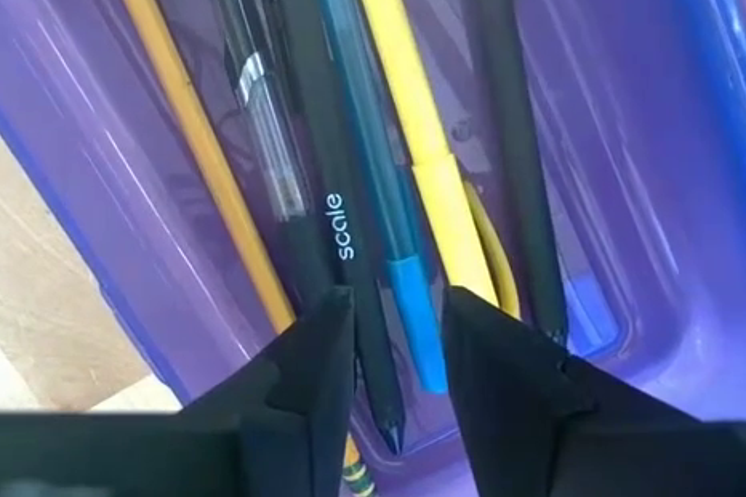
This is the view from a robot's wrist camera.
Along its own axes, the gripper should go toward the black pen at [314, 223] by 1.9 cm left and 1.0 cm up.
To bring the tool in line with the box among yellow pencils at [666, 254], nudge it right.
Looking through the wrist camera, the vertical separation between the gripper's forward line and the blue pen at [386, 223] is 0.9 cm up.
